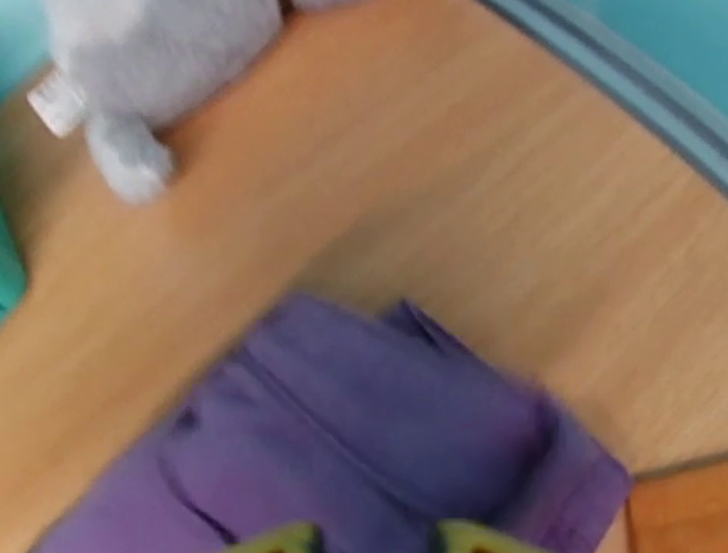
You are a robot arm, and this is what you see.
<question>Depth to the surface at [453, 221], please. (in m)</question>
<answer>0.288 m</answer>
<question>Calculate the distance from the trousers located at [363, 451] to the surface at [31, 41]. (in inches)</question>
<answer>17.6 in</answer>
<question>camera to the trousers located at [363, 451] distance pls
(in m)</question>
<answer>0.246 m</answer>
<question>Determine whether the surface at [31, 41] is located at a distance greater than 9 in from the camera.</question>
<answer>yes</answer>
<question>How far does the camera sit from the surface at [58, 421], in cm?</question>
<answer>31.0 cm</answer>
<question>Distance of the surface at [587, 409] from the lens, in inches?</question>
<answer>9.4 in</answer>
